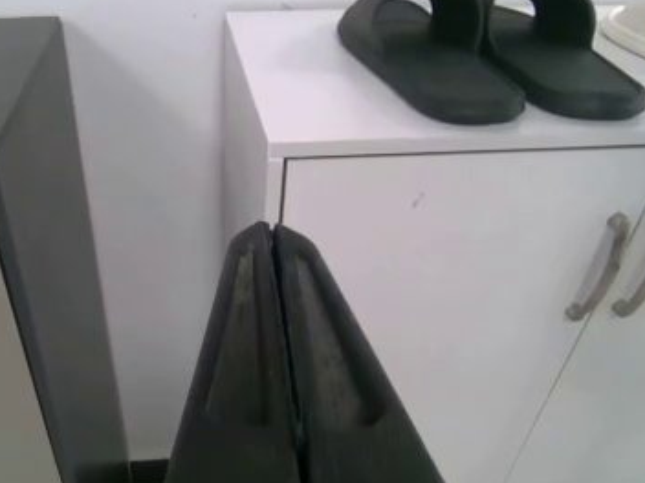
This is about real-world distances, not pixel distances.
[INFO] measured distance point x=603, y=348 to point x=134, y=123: 44 centimeters
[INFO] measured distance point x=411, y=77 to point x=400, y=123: 4 centimeters
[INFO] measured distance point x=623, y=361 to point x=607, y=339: 4 centimeters
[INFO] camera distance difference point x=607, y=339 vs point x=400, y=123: 11 centimeters
